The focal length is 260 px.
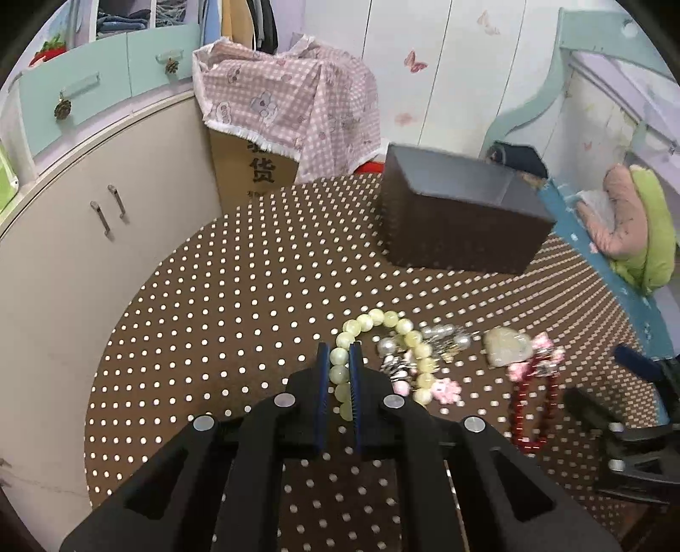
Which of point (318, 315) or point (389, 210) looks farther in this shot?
point (389, 210)

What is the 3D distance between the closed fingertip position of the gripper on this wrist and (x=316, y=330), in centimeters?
3.7

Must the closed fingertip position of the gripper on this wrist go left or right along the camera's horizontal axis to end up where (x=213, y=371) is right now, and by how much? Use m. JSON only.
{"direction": "left", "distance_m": 0.075}

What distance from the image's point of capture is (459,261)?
199 mm

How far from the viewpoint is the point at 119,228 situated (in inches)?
19.97

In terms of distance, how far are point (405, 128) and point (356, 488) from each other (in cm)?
159.6

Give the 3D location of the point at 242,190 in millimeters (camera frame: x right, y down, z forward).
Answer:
(-387, -370, 948)

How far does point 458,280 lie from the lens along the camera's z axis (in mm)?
202

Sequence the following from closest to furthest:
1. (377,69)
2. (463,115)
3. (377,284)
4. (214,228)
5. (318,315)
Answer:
(318,315), (377,284), (214,228), (377,69), (463,115)

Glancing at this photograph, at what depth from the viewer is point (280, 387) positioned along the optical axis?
13.7cm

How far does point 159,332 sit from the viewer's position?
149mm

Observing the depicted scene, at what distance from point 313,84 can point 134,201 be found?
0.601m

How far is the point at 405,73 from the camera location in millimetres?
1038

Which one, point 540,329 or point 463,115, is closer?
point 540,329

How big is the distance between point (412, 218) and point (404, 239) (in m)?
0.019

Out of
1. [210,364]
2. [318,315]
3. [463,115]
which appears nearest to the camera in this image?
[210,364]

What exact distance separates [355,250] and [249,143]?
0.807 metres

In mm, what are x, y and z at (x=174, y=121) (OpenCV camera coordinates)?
(-520, -509, 580)

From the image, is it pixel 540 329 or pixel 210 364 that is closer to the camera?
pixel 210 364

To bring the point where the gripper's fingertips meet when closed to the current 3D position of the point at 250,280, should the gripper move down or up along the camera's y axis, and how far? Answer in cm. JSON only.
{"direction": "up", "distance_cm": 3.8}

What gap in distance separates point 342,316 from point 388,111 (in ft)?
4.845

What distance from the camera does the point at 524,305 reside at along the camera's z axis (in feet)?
0.622

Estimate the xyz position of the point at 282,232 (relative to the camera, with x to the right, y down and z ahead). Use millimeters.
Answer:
(-50, -45, 223)

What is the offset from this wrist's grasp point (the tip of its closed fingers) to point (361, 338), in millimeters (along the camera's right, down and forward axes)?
(13, -1, 31)

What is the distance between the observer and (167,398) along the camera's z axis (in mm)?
121

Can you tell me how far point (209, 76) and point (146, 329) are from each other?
88.6 cm

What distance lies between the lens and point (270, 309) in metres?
0.171
